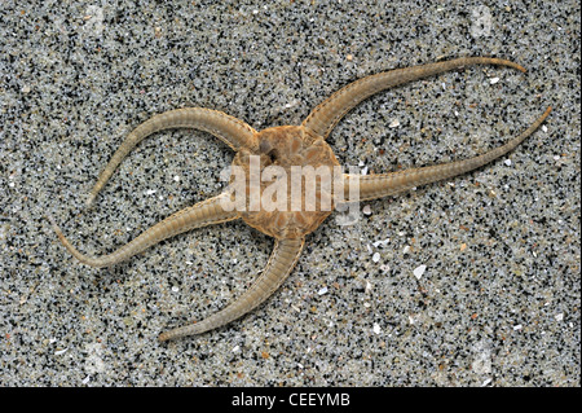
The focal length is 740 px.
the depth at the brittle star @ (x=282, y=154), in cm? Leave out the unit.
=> 15.2
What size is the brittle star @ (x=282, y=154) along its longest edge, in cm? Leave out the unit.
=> 10.0
